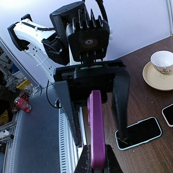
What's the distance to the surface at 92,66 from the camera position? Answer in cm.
Approx. 16.2 cm
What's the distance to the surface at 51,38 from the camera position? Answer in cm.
Approx. 26.0 cm
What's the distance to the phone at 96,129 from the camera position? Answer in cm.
Approx. 7.9 cm
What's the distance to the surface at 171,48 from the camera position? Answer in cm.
Approx. 54.5 cm
